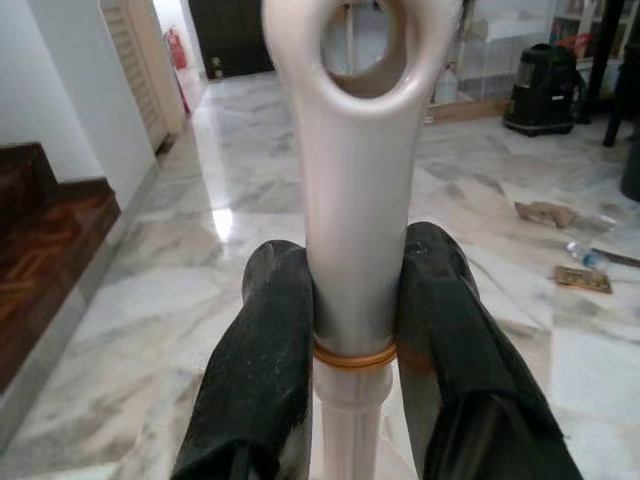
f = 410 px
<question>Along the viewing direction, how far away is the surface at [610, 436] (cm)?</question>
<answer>81.8 cm</answer>
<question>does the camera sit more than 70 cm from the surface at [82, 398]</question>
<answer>yes</answer>
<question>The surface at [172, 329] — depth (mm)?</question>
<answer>1172 mm</answer>
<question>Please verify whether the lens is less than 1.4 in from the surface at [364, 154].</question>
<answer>no</answer>
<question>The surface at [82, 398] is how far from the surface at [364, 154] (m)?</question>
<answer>1.193 m</answer>
